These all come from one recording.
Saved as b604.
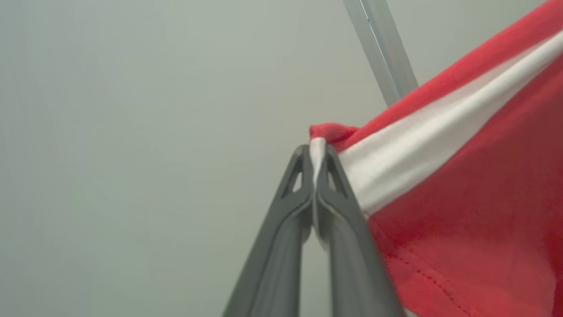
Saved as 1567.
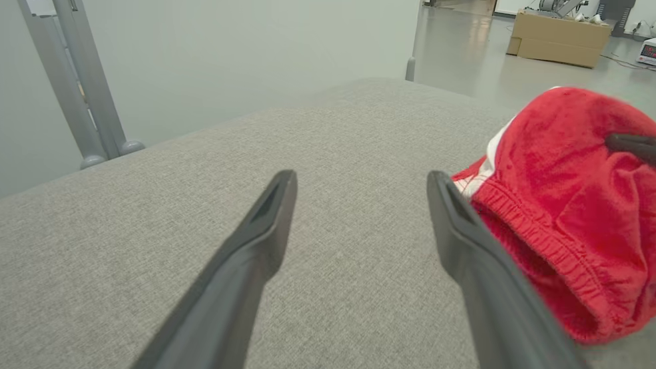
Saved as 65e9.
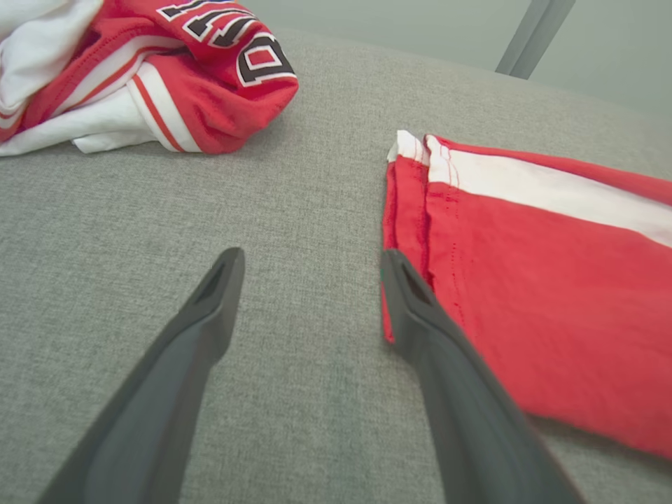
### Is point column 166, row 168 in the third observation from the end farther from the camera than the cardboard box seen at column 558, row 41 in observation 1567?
no

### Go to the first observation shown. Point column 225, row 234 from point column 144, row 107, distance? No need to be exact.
24 centimetres

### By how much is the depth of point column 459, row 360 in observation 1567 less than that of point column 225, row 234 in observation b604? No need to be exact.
34 centimetres

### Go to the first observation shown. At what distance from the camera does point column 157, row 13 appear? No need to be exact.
43 centimetres

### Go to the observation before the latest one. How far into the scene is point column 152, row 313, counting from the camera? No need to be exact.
19 centimetres

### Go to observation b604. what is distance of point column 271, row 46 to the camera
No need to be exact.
47 centimetres

